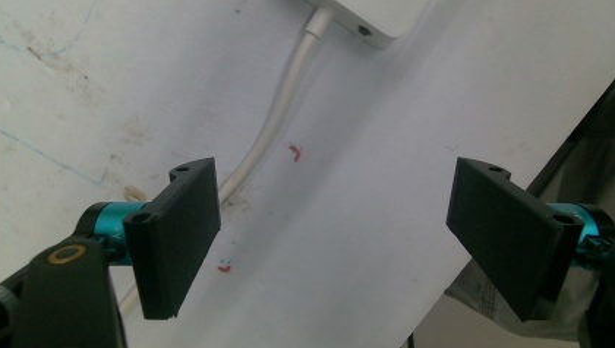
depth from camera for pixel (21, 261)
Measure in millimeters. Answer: 221 millimeters or so.
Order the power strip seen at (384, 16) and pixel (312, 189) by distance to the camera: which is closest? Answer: The power strip seen at (384, 16) is nearer.
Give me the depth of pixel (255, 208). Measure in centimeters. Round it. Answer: Around 22 centimeters.
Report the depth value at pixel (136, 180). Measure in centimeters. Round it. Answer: Depth: 21 centimeters.
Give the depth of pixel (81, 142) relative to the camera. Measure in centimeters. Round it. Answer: Pixel (81, 142) sits about 21 centimeters away.
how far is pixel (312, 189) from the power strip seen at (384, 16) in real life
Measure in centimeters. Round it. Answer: Just about 11 centimeters.
